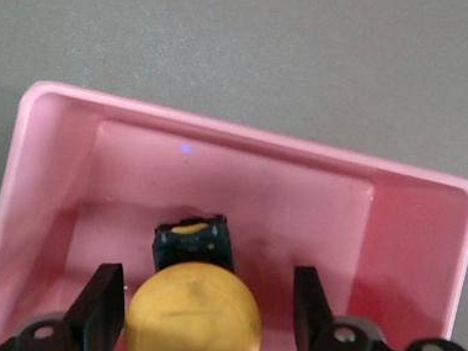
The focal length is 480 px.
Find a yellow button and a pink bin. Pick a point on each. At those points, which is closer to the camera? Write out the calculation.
Yellow button: pixel (192, 330), depth ≈ 13.0 cm
Pink bin: pixel (253, 177), depth ≈ 21.2 cm
Compare the depths: 13.0 < 21.2
Closer: yellow button
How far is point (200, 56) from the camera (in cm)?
21.1
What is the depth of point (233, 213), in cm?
21.2
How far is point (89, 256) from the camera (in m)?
0.206
